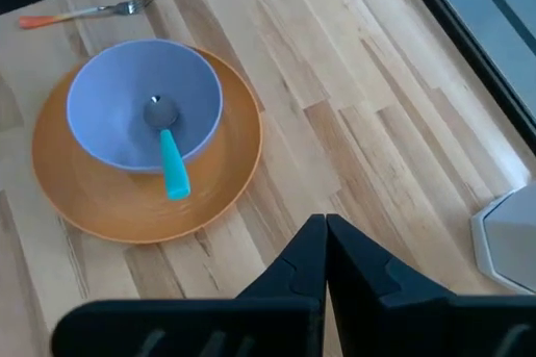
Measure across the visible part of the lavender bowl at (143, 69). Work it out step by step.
Real size ≈ 14.8 cm
Opposite edges: (67, 106), (222, 106)
Size in pixels = 222 − 67 = 155 px
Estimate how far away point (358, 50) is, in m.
0.497
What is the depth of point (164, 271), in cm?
36.5
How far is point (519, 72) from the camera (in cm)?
181.8
